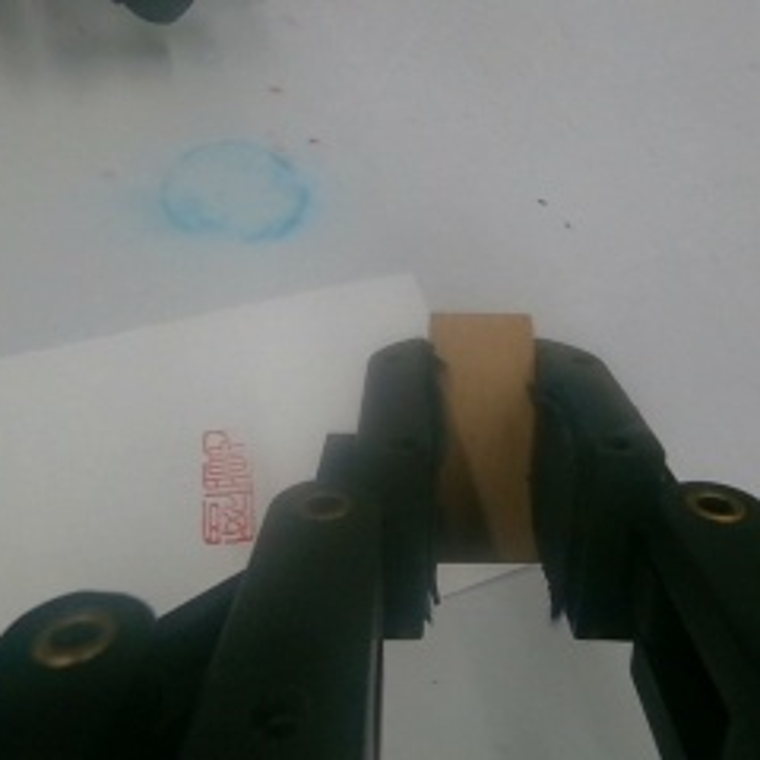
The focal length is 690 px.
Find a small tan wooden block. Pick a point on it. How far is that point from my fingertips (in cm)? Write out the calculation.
Where the fingertips would meet: at (477, 419), depth ≈ 11.2 cm
Small tan wooden block: at (482, 340), depth ≈ 10.6 cm
Forward = object depth - fingertip depth = 10.6 - 11.2 = -0.6 cm
Right of the fingertips ≈ 0.0 cm
Down from the fingertips ≈ -1.3 cm
Distance = √(forward² + right² + down²) = √((-0.6)² + 0.0² + (-1.3)²) = 1.4 cm
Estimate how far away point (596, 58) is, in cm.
29.4
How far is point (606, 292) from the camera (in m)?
0.23
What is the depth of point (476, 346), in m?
0.11
